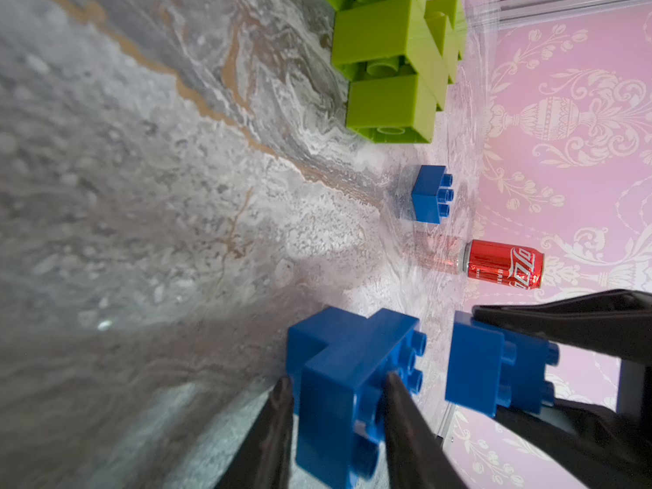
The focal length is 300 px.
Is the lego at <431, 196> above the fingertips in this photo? Yep
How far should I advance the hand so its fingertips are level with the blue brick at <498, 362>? Around 2.0 centimetres
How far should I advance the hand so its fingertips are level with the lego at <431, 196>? Around 14.3 centimetres
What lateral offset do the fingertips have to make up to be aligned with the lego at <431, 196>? Right by 6.9 centimetres
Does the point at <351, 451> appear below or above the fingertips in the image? Below
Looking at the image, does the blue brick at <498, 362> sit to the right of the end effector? Yep
